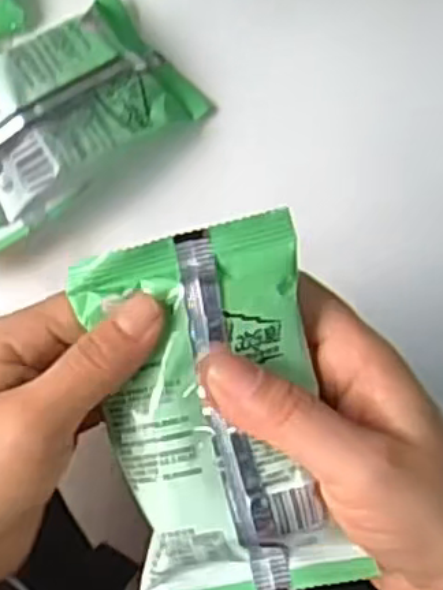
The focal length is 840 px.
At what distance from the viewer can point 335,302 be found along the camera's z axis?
31.0 centimetres

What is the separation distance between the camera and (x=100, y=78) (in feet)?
1.339

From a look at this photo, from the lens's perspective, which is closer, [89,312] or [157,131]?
[89,312]

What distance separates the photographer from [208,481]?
11.28 inches

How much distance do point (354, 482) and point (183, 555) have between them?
0.064 meters

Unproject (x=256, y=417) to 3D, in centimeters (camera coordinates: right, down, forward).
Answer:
(1.1, 4.0, 28.1)

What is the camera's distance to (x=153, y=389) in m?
0.291

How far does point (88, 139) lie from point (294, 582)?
0.730 feet

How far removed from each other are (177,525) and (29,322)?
0.086 m

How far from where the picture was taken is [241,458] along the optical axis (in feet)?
0.940

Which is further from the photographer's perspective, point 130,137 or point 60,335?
point 130,137

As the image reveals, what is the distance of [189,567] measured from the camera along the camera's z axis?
0.294 m

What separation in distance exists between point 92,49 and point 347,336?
0.208m

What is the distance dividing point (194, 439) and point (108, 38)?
9.02 inches

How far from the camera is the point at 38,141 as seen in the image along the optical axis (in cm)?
39.2

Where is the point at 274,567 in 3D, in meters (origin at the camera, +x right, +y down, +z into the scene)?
(0.017, 0.094, 0.300)

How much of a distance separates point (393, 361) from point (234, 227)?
7.1 centimetres

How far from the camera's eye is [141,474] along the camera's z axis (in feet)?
0.951

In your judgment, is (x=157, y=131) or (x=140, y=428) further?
(x=157, y=131)

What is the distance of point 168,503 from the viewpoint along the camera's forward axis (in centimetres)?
28.9

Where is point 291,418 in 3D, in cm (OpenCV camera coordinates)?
(2.2, 4.0, 27.8)
